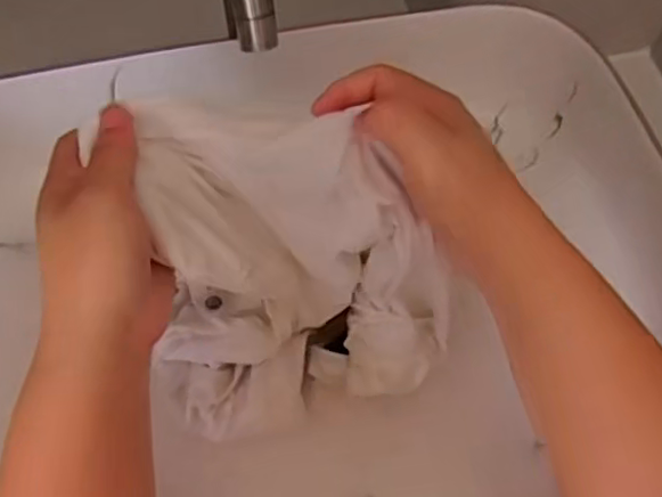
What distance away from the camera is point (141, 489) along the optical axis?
0.308 m

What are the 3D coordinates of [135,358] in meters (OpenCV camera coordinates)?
(-0.089, 0.050, 0.309)

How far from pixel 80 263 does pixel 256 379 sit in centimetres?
19.4

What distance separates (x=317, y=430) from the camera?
456mm

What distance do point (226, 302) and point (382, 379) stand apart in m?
0.111

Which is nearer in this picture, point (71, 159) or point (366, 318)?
point (71, 159)

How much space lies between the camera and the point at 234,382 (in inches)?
18.05

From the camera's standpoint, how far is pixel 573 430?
32.2 cm

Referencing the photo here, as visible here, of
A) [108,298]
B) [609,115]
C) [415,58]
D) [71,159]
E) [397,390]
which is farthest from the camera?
[415,58]

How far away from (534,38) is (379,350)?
0.895ft

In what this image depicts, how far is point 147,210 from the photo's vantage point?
1.067ft

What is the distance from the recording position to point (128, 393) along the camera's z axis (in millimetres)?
304

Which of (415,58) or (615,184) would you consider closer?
(615,184)

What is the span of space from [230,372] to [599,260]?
0.281 m

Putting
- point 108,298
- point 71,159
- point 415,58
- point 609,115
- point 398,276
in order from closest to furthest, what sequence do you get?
point 108,298 → point 71,159 → point 398,276 → point 609,115 → point 415,58

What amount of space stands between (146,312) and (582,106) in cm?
36.4

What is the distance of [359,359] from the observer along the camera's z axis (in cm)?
45.2

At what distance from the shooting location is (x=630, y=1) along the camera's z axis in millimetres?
649

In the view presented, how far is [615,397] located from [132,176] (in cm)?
24.2

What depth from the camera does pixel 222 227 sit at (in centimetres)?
35.7

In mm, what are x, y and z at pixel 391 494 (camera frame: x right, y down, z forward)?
(38, 156, 443)

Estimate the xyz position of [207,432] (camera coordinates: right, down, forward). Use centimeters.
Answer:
(-8.0, 12.0, 44.8)

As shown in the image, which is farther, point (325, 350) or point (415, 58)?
point (415, 58)
